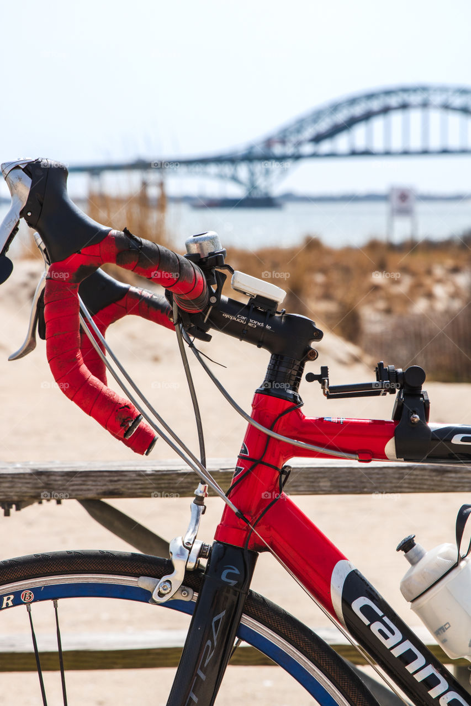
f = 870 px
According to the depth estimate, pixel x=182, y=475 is 123 cm from the camera.
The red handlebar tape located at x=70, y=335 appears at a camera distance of 78 cm.
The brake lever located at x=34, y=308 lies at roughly 83 cm from the camera.
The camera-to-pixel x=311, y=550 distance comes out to 88 cm.
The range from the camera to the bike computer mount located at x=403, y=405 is 88 cm.
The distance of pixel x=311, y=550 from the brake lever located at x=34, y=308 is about 36 cm.
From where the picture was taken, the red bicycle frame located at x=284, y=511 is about 88 cm away.
